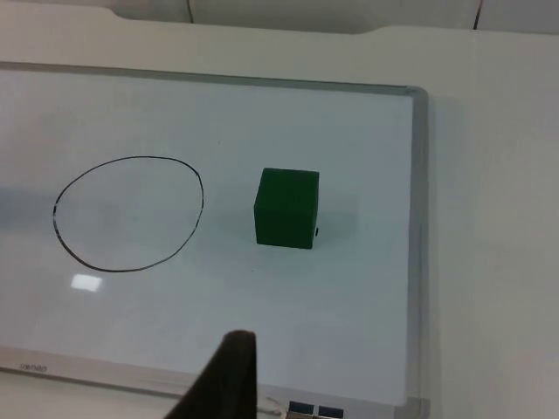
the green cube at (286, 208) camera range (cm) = 43
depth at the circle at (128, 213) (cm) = 50
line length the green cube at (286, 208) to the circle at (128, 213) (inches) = 7
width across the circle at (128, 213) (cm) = 14
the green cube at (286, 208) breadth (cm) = 5
